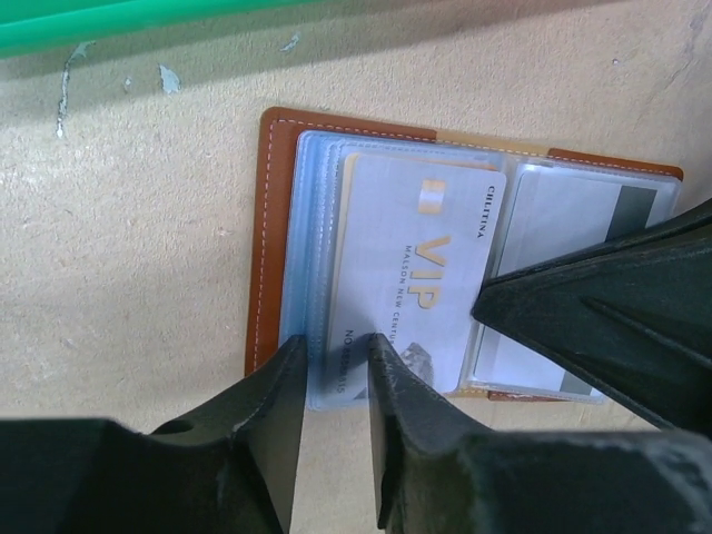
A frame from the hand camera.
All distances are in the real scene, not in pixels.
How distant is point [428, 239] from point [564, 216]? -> 0.054 metres.
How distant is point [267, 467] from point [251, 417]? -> 0.012 metres.
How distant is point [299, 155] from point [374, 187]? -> 0.026 metres.
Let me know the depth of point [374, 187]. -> 0.131 metres.
